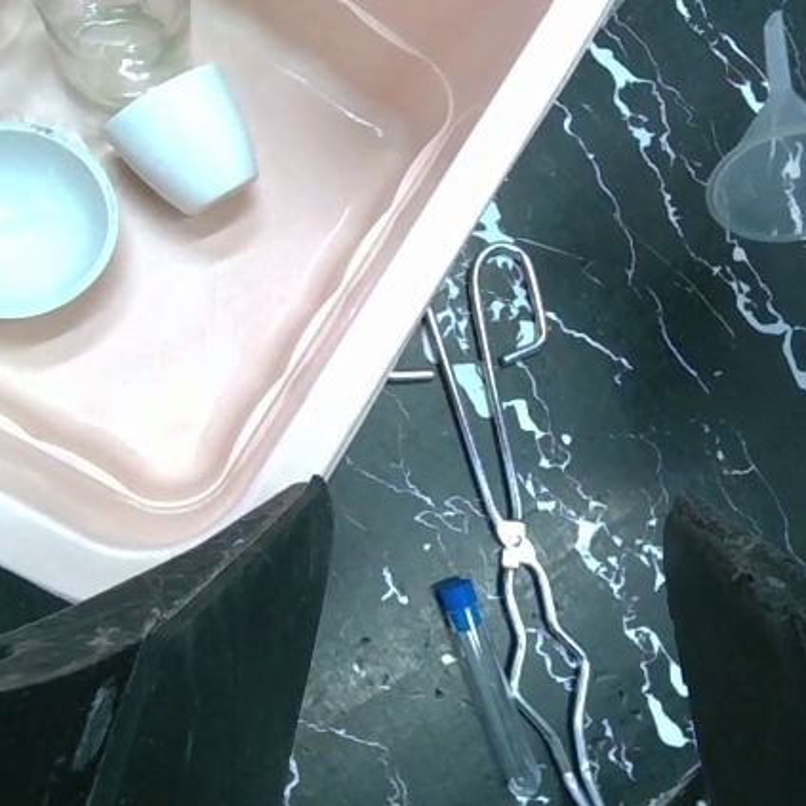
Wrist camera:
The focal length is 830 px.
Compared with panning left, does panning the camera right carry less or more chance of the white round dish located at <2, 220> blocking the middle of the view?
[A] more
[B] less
B
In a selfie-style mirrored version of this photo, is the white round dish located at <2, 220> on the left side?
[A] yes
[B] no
B
